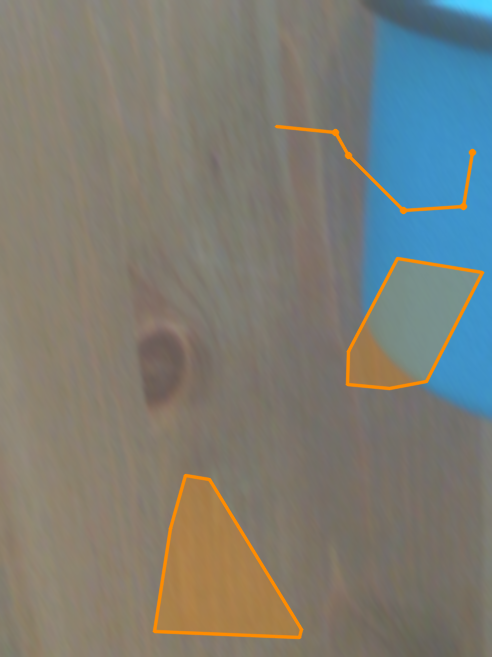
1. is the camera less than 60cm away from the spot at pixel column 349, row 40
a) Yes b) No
a)
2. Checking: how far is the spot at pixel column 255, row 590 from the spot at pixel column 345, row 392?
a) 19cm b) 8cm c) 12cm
b)
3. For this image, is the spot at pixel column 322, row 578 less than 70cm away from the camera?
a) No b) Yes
b)
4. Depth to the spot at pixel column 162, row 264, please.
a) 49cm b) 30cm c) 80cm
b)
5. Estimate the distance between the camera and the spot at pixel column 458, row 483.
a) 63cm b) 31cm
b)
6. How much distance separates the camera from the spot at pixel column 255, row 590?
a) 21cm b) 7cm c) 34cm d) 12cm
c)
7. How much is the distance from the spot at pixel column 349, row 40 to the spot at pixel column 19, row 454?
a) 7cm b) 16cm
b)
